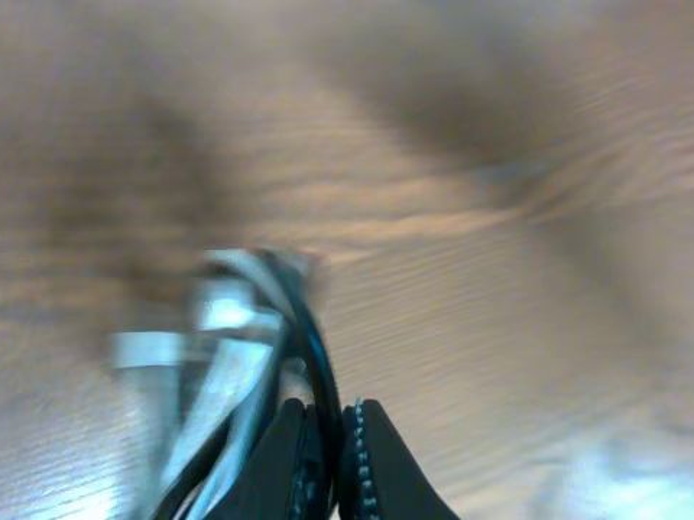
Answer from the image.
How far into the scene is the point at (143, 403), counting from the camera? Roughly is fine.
23 cm
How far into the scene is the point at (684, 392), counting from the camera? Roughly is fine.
42 cm
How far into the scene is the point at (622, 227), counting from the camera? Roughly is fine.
42 cm
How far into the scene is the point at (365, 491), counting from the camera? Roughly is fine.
7 cm
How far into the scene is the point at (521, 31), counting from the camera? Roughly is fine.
40 cm
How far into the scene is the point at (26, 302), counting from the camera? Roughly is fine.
21 cm
